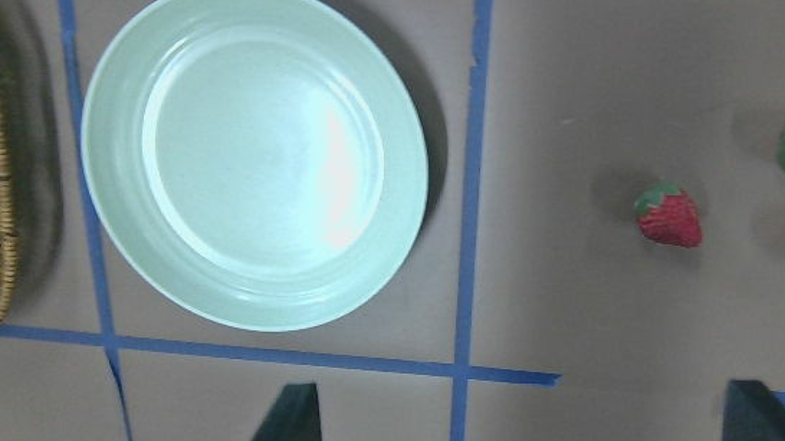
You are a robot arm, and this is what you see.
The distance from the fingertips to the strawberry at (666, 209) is 22 cm.
